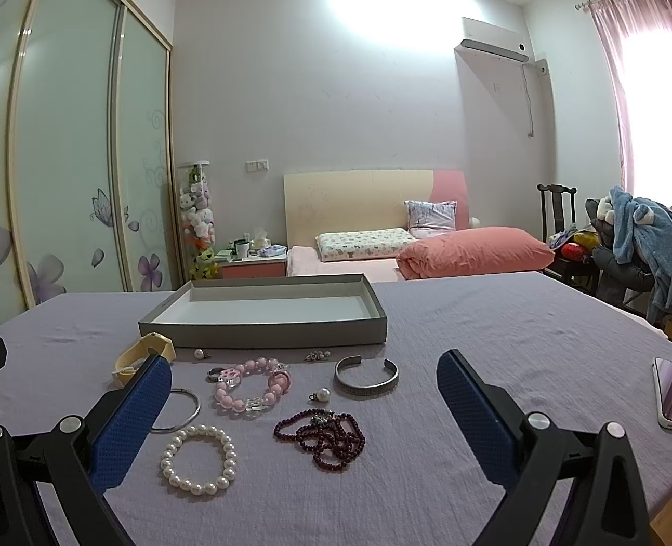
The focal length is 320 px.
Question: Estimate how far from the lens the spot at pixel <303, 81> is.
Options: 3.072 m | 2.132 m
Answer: 2.132 m

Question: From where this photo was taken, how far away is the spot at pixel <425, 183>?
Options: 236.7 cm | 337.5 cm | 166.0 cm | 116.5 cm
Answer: 236.7 cm

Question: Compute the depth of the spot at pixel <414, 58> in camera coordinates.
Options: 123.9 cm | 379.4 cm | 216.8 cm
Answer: 216.8 cm

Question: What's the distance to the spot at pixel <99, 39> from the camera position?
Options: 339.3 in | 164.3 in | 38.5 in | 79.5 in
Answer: 38.5 in

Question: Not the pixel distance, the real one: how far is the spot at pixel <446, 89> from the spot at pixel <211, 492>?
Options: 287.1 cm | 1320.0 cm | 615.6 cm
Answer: 287.1 cm

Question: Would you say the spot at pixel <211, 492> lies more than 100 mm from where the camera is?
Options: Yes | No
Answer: Yes

